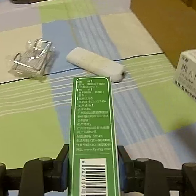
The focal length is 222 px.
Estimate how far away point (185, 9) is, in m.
0.329
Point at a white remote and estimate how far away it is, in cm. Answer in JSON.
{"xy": [95, 61], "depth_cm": 39.5}
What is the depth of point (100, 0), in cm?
58.1
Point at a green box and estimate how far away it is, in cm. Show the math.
Position in the image: (94, 126)
Opposite edges: (69, 143), (116, 143)
Apparent size = 116 − 69 = 47 px
Actual size ≈ 2.9 cm
Depth = focal length × actual size ÷ apparent size = 222 × 2.9 ÷ 47 = 13.7 cm
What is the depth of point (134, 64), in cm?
41.5
